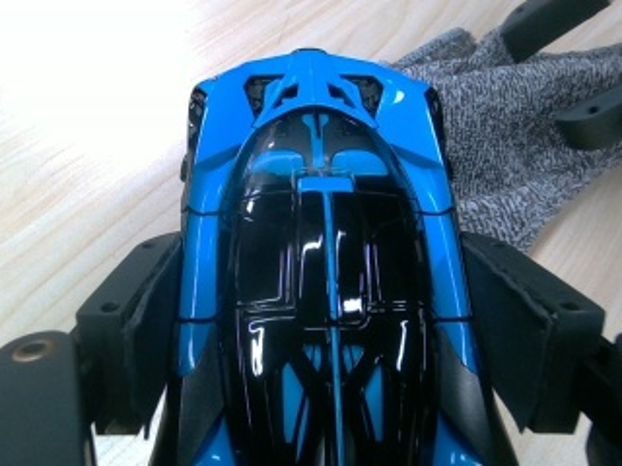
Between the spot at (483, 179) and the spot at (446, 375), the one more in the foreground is the spot at (446, 375).
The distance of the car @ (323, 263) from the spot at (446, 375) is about 3 centimetres.
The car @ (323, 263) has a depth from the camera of 8 centimetres.
